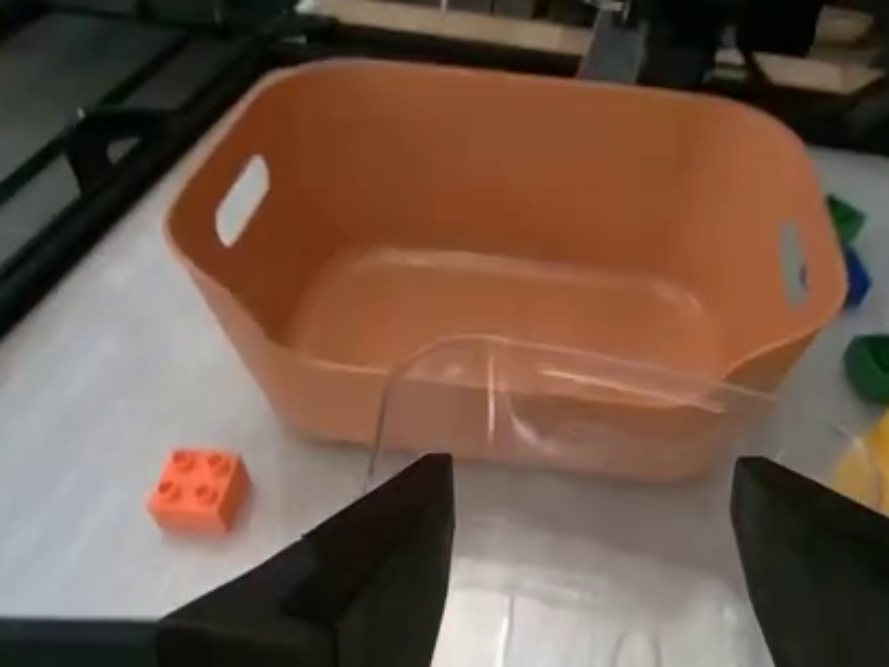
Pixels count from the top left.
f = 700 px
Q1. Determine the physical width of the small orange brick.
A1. About 4.0 centimeters across.

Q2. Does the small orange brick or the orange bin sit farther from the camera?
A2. That would be the orange bin.

